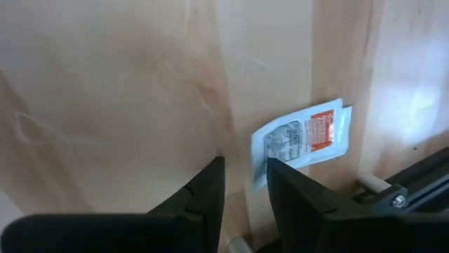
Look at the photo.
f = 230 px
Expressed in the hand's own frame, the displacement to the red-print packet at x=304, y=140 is 3.4 centimeters to the right, 0.3 centimeters up and 2.2 centimeters forward.
